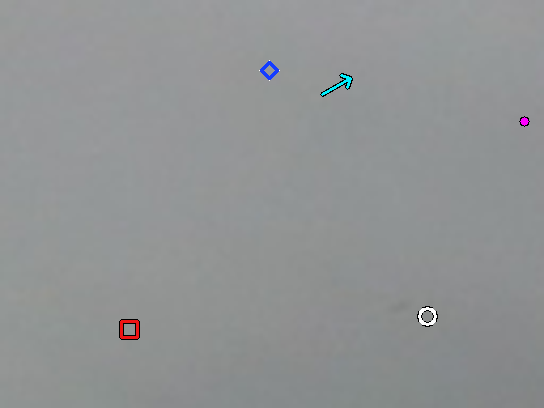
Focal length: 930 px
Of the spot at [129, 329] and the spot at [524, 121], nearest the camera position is the spot at [129, 329].
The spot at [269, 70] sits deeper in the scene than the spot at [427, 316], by 8.2 centimeters.
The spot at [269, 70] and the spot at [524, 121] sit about 9.0 centimeters from each other.
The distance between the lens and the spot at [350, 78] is 35.1 centimeters.
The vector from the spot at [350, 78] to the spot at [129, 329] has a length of 13.6 centimeters.
